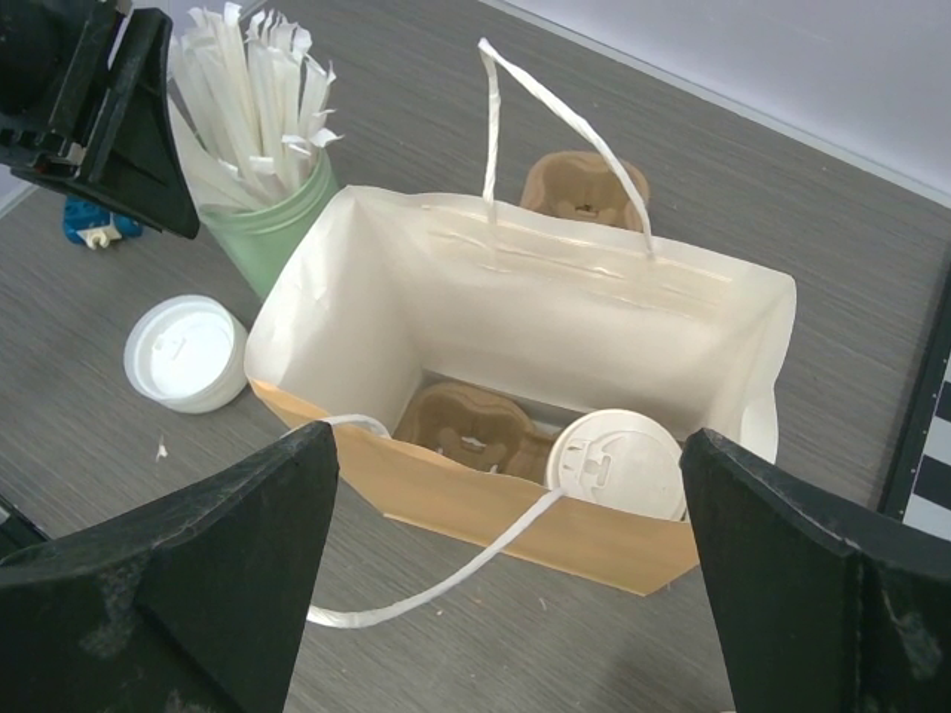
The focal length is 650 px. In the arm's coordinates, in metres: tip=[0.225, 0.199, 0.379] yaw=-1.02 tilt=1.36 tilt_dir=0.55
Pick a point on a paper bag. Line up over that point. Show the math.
Paper bag: at (578, 315)
Where the gripper would land: (526, 619)
Error right in the image ≈ 0.033 m
Error up in the image ≈ 0.139 m
Image right, in the arm's axes = (cos(yaw), sin(yaw)) = (cos(-1.02), sin(-1.02)) = (0.523, -0.852)
Image up, in the arm's axes = (-sin(yaw), cos(yaw)) = (0.852, 0.523)
Move = error right × image right + error up × image up = 0.033 × (0.523, -0.852) + 0.139 × (0.852, 0.523) = (0.136, 0.045) m
Goal = tip + move = (0.225, 0.199) + (0.136, 0.045) = (0.361, 0.244) m
Distance to move = √(0.136² + 0.045²) = 0.143 m
Already lined up (within 0.02 m)? 0.143 ≥ 0.02, so no
